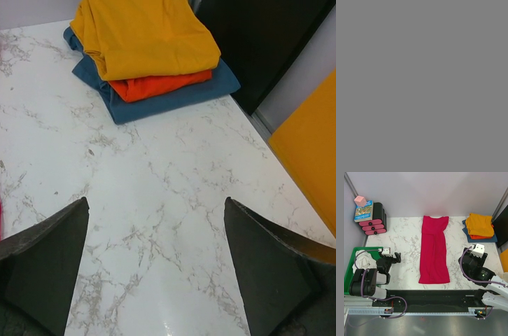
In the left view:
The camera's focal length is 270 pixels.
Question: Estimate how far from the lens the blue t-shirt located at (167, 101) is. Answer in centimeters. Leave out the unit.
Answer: 46.0

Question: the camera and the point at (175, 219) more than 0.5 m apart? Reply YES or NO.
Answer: NO.

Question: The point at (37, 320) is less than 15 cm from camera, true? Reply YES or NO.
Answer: YES.

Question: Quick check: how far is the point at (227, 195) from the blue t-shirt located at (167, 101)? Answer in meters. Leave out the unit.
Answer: 0.183

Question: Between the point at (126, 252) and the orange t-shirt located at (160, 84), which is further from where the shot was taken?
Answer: orange t-shirt located at (160, 84)

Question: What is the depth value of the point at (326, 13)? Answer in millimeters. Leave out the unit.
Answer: 368

